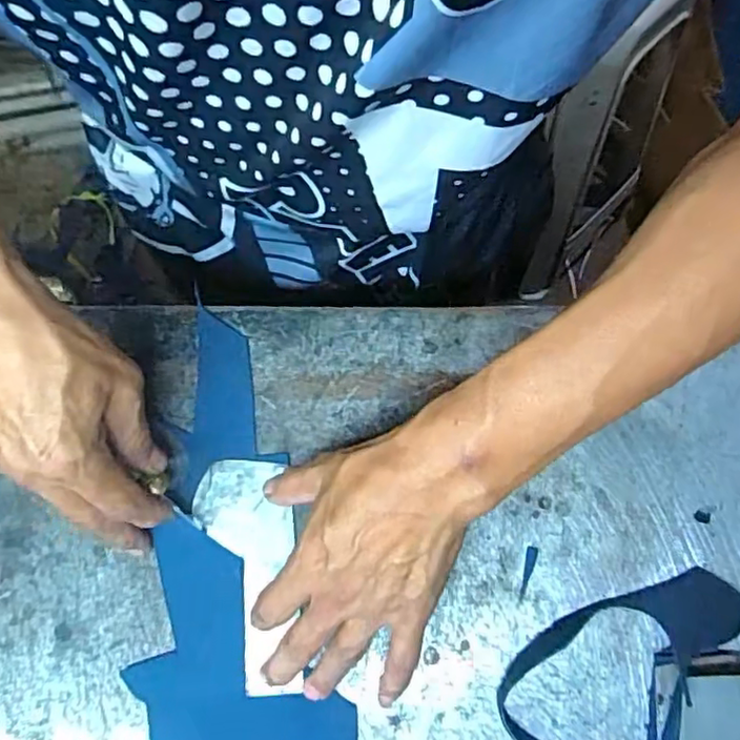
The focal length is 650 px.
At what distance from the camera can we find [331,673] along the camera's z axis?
0.354 m

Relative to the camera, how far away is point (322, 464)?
344mm

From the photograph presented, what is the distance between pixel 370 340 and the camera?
0.422 m

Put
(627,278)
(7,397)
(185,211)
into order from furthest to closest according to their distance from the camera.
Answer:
1. (185,211)
2. (7,397)
3. (627,278)

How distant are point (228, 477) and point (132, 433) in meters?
0.069

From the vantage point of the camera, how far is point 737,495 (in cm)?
38.2

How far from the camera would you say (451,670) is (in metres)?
0.373

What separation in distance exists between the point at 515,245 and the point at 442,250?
0.194 ft

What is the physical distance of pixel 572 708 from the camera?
36.3 cm

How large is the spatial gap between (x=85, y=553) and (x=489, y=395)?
0.270 meters

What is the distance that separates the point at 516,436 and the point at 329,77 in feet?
0.562

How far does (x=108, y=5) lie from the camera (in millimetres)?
255

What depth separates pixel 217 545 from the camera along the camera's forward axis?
15.71 inches

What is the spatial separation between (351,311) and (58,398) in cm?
18.3

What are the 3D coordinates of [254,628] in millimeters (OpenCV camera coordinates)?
(-65, 148, 376)

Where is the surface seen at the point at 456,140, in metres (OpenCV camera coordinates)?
(0.041, -0.108, 0.303)

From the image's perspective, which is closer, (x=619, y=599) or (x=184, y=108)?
(x=184, y=108)

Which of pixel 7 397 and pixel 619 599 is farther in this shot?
pixel 619 599

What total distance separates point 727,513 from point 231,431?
0.309 meters

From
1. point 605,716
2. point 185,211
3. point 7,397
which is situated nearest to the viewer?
point 7,397

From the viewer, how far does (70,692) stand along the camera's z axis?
1.248 feet

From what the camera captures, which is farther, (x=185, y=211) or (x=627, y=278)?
(x=185, y=211)

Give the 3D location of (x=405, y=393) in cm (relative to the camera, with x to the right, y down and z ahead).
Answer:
(2.3, 1.5, 41.4)
